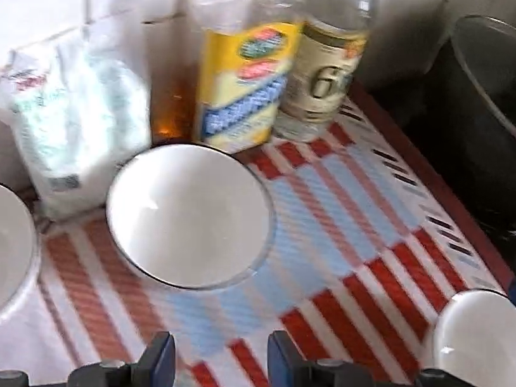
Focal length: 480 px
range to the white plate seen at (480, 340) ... 35.3cm
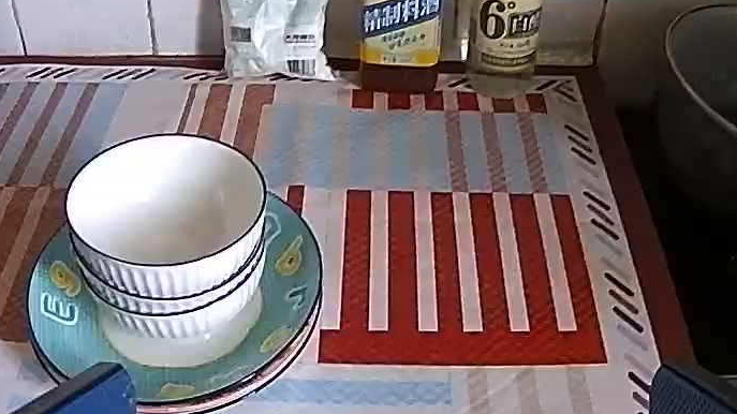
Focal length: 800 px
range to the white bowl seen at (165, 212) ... 48.8cm
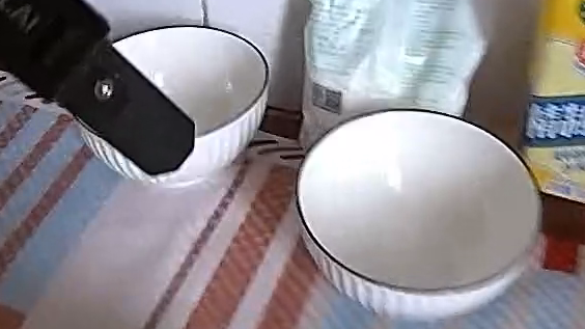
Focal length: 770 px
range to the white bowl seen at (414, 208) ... 40.6cm
